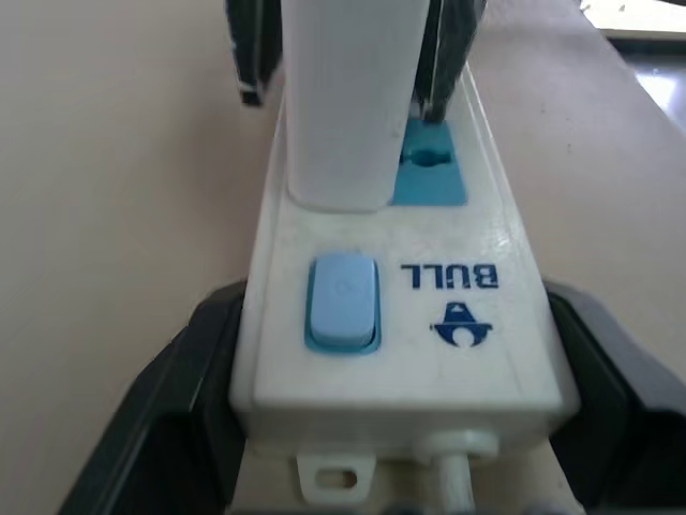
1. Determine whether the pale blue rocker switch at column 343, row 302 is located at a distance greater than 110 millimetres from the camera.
No.
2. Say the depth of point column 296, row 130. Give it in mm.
Roughly 83 millimetres from the viewpoint.
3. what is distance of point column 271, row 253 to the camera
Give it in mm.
Maybe 86 millimetres.
